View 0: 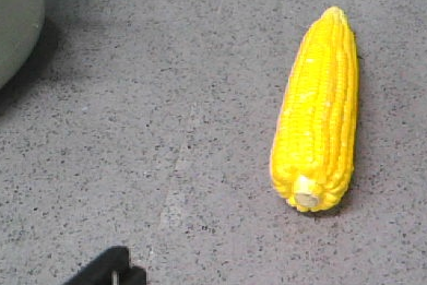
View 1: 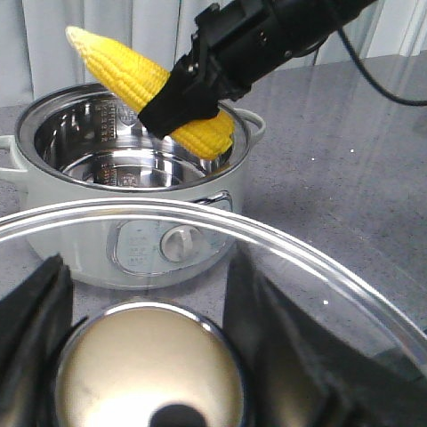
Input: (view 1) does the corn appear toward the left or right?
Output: left
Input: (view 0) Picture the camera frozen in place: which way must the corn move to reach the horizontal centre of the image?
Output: left
